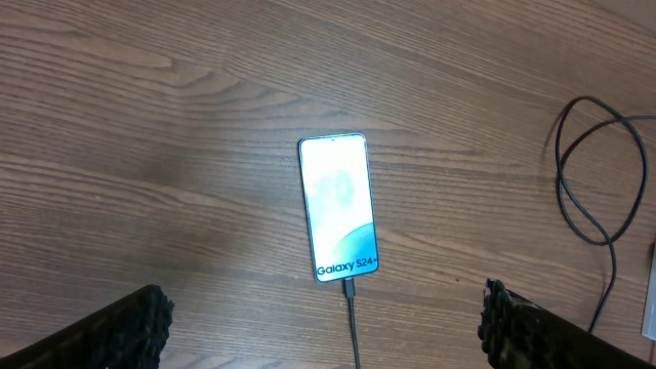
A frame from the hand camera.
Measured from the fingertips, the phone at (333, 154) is 27.3 centimeters away.
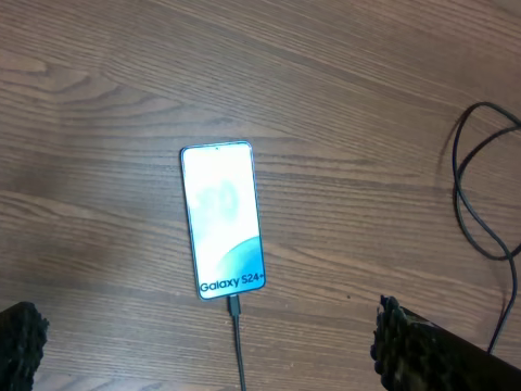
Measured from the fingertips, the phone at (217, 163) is 27.3 centimeters away.
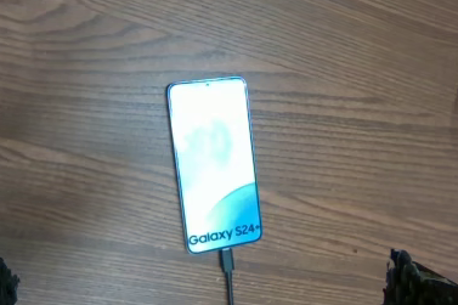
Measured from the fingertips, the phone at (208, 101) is 27.3 centimeters away.
